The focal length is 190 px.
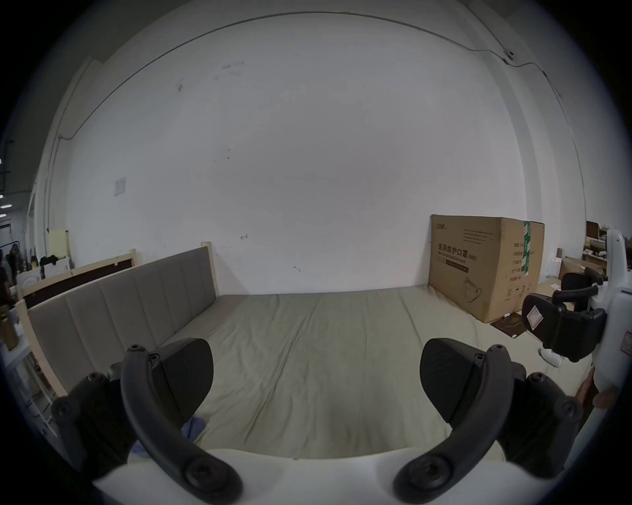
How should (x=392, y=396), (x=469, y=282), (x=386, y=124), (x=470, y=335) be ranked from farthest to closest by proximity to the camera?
1. (x=386, y=124)
2. (x=469, y=282)
3. (x=470, y=335)
4. (x=392, y=396)

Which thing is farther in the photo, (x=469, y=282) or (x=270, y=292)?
(x=270, y=292)

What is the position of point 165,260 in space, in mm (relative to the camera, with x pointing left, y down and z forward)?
(715, 35, 699)

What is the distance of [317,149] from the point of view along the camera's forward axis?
3.439 ft

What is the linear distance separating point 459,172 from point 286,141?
1249 mm

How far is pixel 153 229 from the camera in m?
1.125

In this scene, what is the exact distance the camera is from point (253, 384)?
0.455m

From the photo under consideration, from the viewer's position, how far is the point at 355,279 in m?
1.195

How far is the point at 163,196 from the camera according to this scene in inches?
42.64

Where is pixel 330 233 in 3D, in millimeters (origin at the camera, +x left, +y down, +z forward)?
(-86, -125, 1146)

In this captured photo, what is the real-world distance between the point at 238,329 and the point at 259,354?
22.2 centimetres

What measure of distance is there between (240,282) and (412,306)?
1075mm

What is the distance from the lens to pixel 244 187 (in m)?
1.092

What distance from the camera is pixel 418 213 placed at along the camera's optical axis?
1.117 metres

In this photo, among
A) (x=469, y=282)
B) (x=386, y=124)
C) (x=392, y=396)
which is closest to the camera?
(x=392, y=396)

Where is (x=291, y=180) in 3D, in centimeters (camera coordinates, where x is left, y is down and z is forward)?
(15.0, -44.7, 108.7)

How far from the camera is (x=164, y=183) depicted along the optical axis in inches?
41.91

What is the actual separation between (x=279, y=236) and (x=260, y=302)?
1.384 feet

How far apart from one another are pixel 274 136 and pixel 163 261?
968 millimetres

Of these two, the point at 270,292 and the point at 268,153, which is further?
the point at 270,292

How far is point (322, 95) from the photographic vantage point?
0.967m

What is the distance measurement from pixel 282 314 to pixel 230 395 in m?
0.534

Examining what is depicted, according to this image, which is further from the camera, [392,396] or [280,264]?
[280,264]
